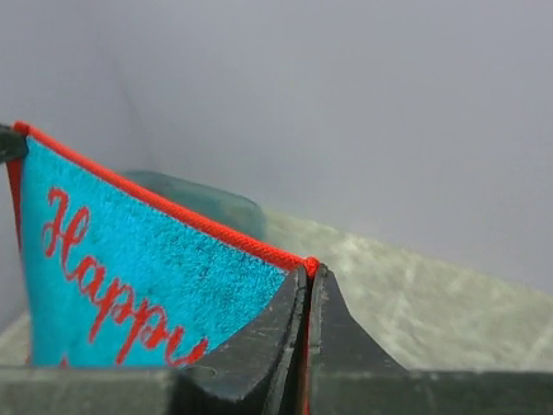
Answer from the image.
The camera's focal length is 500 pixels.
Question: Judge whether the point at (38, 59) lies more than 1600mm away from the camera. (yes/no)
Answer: no

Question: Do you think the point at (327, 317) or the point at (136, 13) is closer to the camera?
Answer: point at (327, 317)

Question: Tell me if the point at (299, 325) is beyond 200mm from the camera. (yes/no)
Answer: no

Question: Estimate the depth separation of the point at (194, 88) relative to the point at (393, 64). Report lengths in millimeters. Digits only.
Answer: 253

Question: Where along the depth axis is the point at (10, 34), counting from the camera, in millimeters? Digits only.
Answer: 792

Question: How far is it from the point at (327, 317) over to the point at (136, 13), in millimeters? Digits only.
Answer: 840

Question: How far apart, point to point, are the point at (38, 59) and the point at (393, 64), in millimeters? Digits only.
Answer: 568

